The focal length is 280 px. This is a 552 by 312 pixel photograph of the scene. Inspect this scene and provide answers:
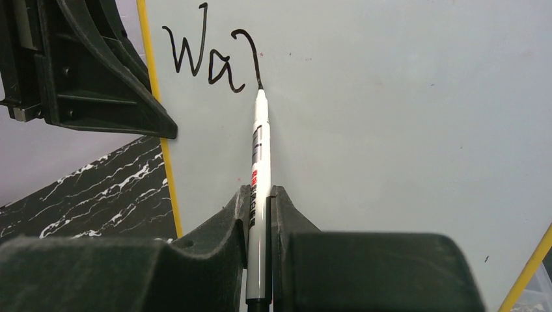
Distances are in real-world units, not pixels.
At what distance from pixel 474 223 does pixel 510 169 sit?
42 mm

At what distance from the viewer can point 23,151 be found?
499mm

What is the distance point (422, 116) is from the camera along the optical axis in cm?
16.4

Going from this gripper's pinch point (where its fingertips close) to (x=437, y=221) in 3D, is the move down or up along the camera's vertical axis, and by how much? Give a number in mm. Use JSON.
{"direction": "down", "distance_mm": 25}

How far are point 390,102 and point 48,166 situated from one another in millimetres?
629

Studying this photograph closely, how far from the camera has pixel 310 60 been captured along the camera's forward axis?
169mm

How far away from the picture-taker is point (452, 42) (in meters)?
0.144

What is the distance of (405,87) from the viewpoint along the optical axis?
0.160 meters

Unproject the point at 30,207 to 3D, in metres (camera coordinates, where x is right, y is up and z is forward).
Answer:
(-0.418, -0.083, 0.474)

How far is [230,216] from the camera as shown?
0.099 metres

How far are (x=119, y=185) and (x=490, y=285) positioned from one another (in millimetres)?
528

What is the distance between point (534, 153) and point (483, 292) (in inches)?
4.51

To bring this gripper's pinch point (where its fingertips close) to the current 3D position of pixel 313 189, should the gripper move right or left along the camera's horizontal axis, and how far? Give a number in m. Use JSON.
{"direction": "right", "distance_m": 0.035}

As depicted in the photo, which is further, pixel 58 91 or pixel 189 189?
pixel 189 189

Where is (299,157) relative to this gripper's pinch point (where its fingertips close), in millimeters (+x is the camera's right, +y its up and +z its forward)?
(24, 19, 51)

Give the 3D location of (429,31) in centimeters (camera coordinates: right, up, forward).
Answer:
(7.9, 6.6, 14.5)

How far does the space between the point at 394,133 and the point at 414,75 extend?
0.118 ft

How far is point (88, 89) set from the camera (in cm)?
19.7

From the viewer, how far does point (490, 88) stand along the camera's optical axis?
14.8 cm

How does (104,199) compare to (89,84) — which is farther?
(104,199)

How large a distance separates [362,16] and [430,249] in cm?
14.9

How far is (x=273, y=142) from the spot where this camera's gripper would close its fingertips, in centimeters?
5.9

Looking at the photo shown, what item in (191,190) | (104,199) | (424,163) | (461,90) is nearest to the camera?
(461,90)

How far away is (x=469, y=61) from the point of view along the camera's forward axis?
0.146 metres

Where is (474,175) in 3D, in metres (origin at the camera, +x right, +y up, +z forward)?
(0.121, -0.010, 0.170)

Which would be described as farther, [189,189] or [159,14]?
[189,189]

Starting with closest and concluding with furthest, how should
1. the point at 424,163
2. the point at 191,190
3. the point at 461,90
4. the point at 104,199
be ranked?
the point at 461,90 < the point at 424,163 < the point at 191,190 < the point at 104,199
